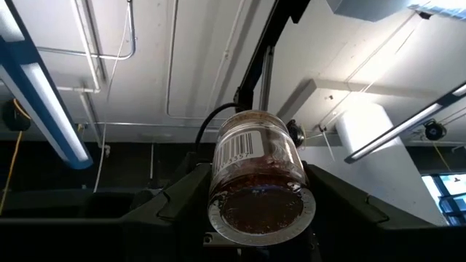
how big is the jar at (261, 199) lengthwise
1: 1.2 in
2: 2.4 in

2: 2.4 in

the jar at (261, 199), width
1: 2.1 in
2: 1.4 in

2: 1.4 in

What's the depth to the jar at (261, 199)?
1: 3.3 in
2: 2.1 in

1: 3.3 in

